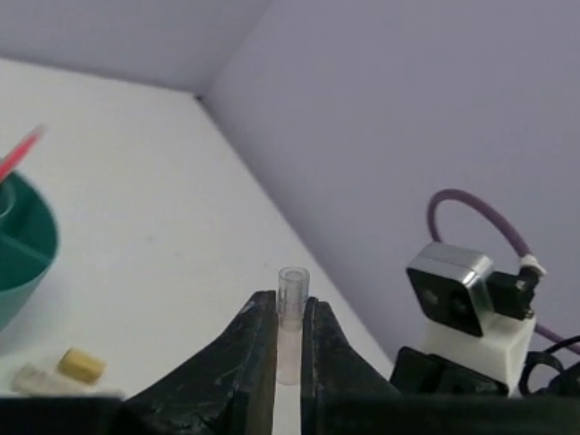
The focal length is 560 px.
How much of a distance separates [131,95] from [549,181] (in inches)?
24.22

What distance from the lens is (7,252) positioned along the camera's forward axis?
411 millimetres

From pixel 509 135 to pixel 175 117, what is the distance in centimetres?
50.7

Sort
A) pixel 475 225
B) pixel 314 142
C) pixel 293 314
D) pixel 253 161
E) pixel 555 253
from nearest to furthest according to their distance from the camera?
pixel 293 314 < pixel 555 253 < pixel 475 225 < pixel 314 142 < pixel 253 161

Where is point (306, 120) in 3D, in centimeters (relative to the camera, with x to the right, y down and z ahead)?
(2.8, -16.0, 93.3)

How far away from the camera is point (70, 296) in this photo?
1.726ft

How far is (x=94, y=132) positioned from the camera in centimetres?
73.4

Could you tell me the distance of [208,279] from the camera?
675 millimetres

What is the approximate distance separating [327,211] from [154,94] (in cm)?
33.6

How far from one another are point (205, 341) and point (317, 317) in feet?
1.637

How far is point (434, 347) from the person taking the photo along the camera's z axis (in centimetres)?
29.0

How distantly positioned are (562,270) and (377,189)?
292 millimetres

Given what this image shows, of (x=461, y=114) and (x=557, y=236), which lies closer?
(x=557, y=236)

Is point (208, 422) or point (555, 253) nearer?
point (208, 422)

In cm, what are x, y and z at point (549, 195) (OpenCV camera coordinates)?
(34.5, -2.9, 73.0)

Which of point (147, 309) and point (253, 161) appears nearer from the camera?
point (147, 309)

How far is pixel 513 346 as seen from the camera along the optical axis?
268mm

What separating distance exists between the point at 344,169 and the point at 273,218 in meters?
0.138

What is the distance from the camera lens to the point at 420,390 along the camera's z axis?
0.268 m

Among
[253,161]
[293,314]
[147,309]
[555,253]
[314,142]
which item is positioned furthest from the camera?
[253,161]

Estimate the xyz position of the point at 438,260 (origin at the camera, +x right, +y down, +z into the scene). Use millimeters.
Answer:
(76, 22, 284)

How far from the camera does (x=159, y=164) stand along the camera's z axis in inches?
30.84

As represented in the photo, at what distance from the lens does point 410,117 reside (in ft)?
2.732
